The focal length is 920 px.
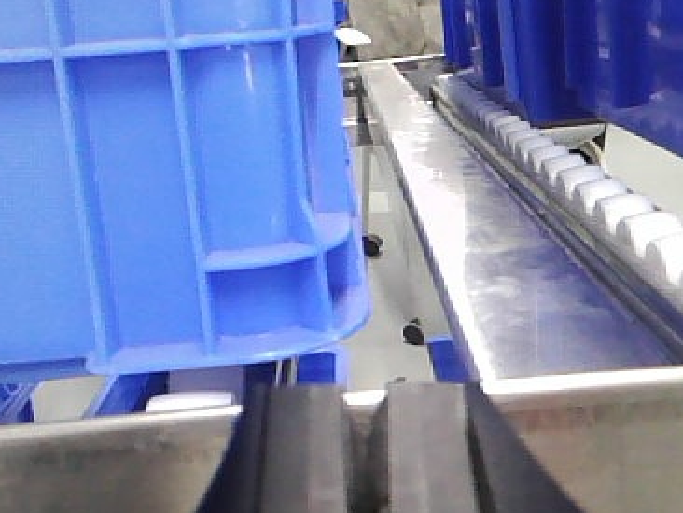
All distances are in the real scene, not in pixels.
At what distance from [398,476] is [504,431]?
0.014 m

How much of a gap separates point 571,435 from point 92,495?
0.099m

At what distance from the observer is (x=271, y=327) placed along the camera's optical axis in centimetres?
24.7

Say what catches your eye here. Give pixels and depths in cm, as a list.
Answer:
- roller track (639, 235): 37.5 cm

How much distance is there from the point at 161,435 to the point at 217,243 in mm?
57

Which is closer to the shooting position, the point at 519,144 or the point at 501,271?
the point at 501,271

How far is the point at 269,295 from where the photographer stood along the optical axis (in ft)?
0.795

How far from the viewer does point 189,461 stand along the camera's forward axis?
198 mm

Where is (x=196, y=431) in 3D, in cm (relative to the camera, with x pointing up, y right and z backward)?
(-3.7, -3.0, -19.6)

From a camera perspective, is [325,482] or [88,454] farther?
[88,454]

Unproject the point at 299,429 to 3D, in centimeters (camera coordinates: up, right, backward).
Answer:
(-1.9, -0.4, -10.0)

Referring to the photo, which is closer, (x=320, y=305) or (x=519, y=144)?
(x=320, y=305)

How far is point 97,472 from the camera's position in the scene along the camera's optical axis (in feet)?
0.635

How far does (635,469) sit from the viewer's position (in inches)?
7.58

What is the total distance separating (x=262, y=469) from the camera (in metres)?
0.094

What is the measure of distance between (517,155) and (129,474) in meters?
0.442

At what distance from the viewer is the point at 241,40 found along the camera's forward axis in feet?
0.720

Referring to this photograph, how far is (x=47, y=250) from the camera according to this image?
0.234m
